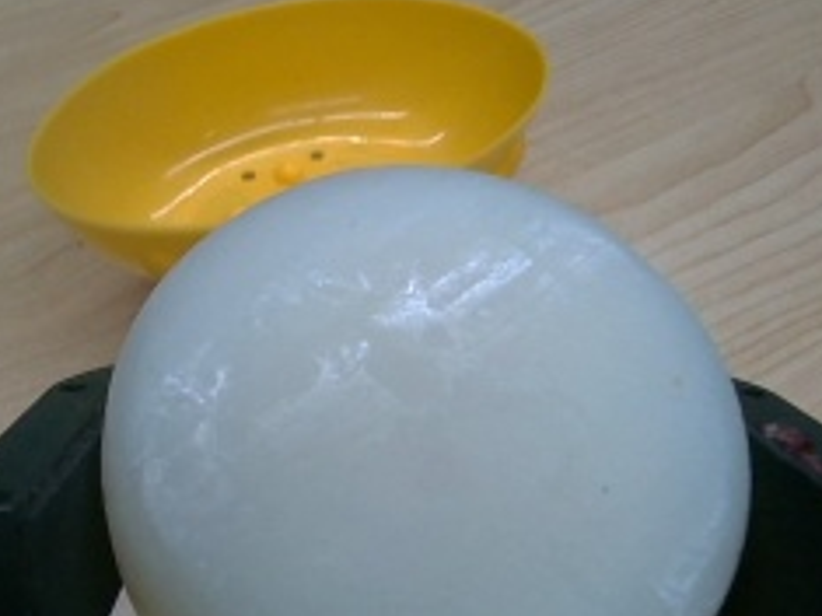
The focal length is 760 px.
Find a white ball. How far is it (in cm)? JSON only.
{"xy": [424, 449], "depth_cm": 6.8}
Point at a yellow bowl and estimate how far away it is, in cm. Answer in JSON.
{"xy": [302, 89], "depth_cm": 20.7}
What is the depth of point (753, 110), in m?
0.264
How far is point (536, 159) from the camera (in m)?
0.249
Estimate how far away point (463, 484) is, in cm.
6.7
